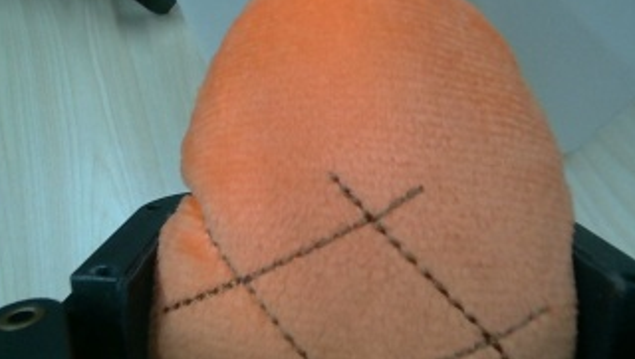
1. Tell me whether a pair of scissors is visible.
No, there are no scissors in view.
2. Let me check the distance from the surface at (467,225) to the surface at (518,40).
~158 mm
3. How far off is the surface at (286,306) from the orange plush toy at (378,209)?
~19 mm
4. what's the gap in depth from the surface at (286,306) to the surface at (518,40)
~129 mm
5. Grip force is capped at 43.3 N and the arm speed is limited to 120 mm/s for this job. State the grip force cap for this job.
The grip force cap is 43.3 N.
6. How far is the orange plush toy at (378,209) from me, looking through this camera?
~61 mm
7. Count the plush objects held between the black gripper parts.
Just one.
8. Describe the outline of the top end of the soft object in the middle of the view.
Rounded, like a dome.
